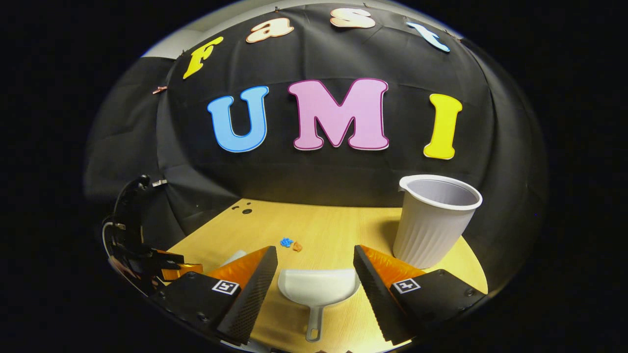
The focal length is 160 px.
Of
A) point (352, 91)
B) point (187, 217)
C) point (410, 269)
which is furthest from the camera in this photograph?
point (187, 217)

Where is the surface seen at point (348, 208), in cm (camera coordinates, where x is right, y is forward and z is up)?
(15.8, 72.6, -15.0)

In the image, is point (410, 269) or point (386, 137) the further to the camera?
point (386, 137)

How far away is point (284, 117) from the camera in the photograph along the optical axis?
563 millimetres

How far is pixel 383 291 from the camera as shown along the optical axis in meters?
0.06

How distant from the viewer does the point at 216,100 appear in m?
0.52

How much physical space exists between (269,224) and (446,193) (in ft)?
2.15

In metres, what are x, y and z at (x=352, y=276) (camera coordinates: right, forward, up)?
(0.099, 0.334, -0.288)

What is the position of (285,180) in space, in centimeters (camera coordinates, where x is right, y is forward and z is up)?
(-13.3, 69.7, -0.1)

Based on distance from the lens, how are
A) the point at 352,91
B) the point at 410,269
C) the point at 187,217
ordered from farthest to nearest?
the point at 187,217 → the point at 352,91 → the point at 410,269

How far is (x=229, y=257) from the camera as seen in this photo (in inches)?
15.51

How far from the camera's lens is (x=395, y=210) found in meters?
0.68

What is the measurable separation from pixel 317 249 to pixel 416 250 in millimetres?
302

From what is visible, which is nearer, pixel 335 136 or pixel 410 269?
pixel 410 269

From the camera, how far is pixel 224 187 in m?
0.77

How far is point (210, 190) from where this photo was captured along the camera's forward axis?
74.3 cm

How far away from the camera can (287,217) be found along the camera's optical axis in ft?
2.15

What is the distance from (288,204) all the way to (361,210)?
1.171 ft

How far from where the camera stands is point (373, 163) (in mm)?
588

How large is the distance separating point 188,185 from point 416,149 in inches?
44.17

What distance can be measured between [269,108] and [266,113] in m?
0.03

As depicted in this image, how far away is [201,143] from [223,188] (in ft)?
1.01
